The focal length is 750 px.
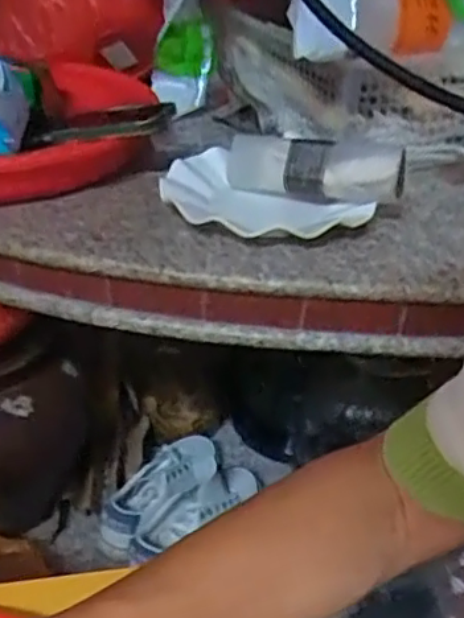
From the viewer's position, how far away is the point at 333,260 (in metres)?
0.59

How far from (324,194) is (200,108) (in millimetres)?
280

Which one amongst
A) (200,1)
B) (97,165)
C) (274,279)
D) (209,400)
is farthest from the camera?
(209,400)

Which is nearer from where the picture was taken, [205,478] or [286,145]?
[286,145]

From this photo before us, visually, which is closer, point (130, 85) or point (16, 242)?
point (16, 242)

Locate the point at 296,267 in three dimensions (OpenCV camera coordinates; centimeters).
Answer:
(4.9, -3.1, 57.3)

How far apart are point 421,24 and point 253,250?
0.26 m

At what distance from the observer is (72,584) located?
0.42m

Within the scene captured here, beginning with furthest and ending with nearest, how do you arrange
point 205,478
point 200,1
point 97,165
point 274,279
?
point 205,478
point 200,1
point 97,165
point 274,279

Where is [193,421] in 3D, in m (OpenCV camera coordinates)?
(-0.060, 0.177, 1.167)

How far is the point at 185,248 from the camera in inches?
23.52

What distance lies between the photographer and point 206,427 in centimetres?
118.5

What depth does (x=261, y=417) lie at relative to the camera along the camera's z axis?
1.23 metres

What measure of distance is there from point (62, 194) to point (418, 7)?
35.3cm

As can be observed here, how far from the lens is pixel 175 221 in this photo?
627 millimetres

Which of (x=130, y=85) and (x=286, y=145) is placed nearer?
(x=286, y=145)

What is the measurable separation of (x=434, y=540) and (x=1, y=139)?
18.65 inches

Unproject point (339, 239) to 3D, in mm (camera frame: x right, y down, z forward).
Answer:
(86, -56, 615)

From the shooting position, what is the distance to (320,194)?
65.4cm

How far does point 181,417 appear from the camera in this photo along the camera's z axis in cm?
115.8

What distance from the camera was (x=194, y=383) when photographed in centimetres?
114.3

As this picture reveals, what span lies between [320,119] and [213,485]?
511 millimetres

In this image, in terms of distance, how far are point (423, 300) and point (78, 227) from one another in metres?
0.28
